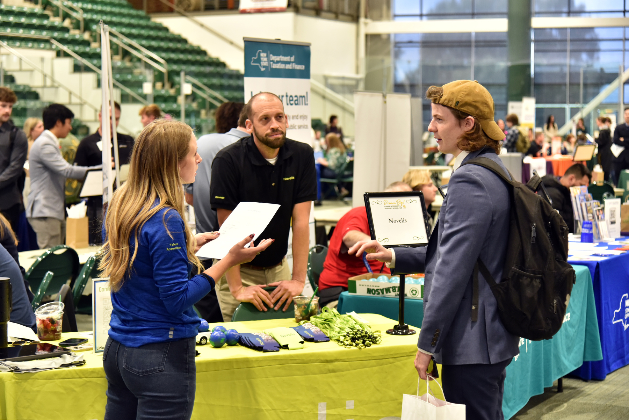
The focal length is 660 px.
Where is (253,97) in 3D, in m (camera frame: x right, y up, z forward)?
(-0.29, 0.53, 3.13)

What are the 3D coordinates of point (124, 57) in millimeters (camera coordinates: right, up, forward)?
(-3882, 3110, 13570)

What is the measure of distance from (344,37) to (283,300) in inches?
633

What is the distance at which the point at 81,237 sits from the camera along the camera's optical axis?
5008 millimetres

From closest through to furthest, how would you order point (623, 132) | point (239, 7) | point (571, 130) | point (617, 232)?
point (617, 232) → point (623, 132) → point (239, 7) → point (571, 130)

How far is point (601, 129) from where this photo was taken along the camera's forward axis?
12.4 meters

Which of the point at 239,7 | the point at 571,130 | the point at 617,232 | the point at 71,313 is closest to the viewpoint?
the point at 71,313

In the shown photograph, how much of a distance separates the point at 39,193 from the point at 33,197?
68 millimetres

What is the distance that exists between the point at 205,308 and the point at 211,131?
893 centimetres

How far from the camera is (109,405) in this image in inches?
73.2

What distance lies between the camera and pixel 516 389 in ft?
10.7

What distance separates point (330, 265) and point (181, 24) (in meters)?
14.9

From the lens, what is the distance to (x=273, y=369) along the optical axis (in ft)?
7.68

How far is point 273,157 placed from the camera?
3.12 m

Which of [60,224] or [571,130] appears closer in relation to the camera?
[60,224]

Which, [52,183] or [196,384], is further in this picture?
[52,183]

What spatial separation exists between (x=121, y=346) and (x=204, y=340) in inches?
27.8

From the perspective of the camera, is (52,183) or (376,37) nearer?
(52,183)

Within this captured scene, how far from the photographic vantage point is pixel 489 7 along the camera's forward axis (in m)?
19.6

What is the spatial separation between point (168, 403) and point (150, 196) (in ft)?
1.82

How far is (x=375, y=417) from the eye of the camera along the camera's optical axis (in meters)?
2.47

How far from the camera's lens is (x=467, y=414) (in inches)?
72.8

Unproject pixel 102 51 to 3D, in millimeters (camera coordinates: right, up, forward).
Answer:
(-1226, 919, 3840)
